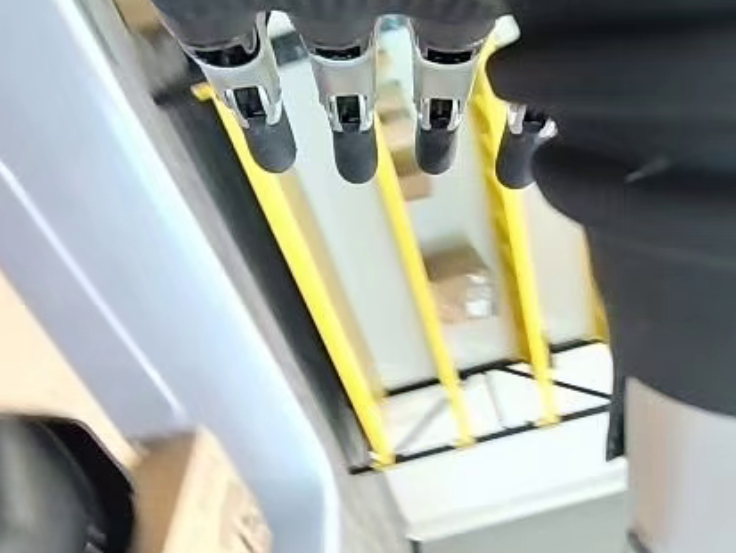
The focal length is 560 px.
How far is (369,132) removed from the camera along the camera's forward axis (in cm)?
17.4

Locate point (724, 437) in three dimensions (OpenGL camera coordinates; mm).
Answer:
(40, -18, -62)

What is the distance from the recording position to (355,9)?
8.7cm

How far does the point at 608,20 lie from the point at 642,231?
2.2 centimetres

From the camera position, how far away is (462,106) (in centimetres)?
17.0

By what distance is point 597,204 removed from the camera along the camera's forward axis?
64 mm

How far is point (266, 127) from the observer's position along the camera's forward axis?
0.536 ft

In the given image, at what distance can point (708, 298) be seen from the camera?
2.30 inches

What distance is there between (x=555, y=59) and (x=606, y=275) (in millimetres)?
26

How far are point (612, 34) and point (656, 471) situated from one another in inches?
2.10

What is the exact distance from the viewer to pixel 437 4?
3.38 inches

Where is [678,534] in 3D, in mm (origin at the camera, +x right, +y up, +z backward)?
(41, -34, -72)

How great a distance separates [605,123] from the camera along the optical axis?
61mm

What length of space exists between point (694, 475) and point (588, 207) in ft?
0.116

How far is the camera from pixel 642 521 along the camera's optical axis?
7.7 cm

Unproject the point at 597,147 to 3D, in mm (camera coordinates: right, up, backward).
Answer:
(26, 15, -64)

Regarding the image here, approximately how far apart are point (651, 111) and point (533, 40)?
1.6cm
